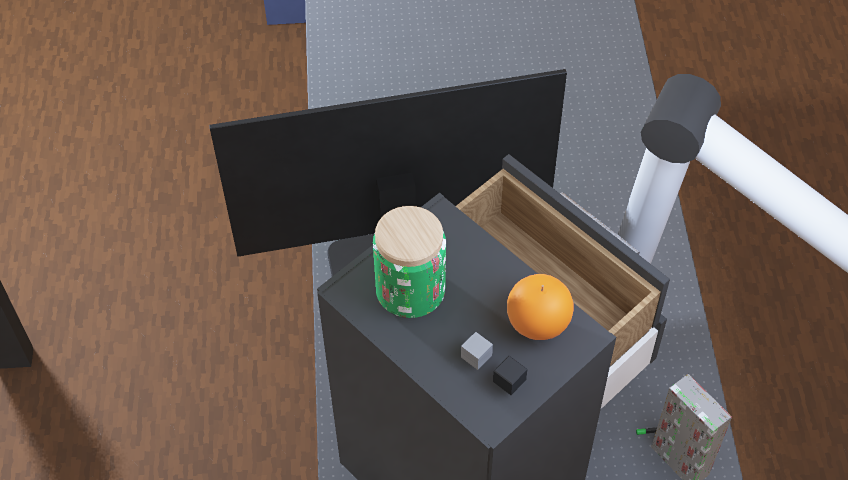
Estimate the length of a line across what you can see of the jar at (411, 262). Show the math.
Real size: about 8.3 cm
Endpoints: (374, 262), (445, 262)
Size in the image = 445 - 374 = 71 px
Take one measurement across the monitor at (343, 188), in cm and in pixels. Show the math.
Real size: about 50.9 cm
Endpoints: (227, 207), (556, 155)
Size in the image = sqrt((556 - 227)^2 + (207 - 155)^2) = 333 px
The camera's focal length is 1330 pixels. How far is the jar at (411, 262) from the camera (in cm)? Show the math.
Distance = focal length * real size / size in the image = 1330 * 8.3 / 71 = 155.5 cm
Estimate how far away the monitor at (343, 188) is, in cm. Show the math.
Distance = focal length * real size / size in the image = 1330 * 50.9 / 333 = 203.3 cm
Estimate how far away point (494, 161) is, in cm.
203.4
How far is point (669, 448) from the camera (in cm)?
200.3
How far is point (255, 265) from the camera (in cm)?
321.9
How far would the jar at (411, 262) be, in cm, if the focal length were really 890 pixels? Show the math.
Distance = focal length * real size / size in the image = 890 * 8.3 / 71 = 104.0 cm
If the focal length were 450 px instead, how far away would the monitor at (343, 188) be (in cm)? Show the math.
Distance = focal length * real size / size in the image = 450 * 50.9 / 333 = 68.8 cm
